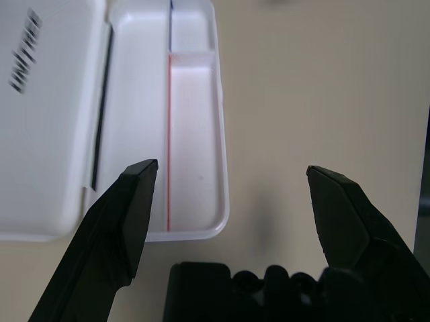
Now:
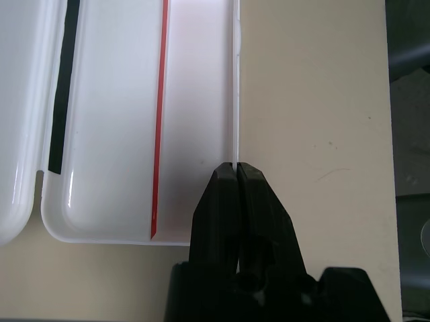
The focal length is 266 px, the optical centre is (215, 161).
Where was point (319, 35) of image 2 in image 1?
[373, 182]
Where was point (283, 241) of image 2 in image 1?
on the gripper
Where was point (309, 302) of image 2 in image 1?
on the gripper
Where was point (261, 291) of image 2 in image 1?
on the gripper
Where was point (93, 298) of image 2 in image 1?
out of view
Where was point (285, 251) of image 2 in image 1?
on the gripper
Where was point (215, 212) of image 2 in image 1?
on the gripper
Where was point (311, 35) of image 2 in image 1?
[367, 180]
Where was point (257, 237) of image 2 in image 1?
on the gripper
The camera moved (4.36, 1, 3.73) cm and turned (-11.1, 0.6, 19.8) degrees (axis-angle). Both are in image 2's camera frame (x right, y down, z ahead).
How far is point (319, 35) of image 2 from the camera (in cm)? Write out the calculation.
In image 1: (373, 182)
Lens distortion: small
Corrected for the turn = (373, 182) rotated by (11.1, -0.6, -19.8) degrees = (362, 76)
Shift in x = 362 − 319 = 43 px
Pixels from centre = 362 − 215 = 147 px
Depth = (focal length × move right − pixels from centre × move ahead) / shift = (266 × 4.36 − 147 × 3.73) / 43 = (1159.76 − 548.31) / 43 = 611.45 / 43 = 14.2 cm
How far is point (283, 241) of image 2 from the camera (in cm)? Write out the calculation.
In image 1: it moves with the camera, so can't triangulate
Depth ≈ 7.4 cm
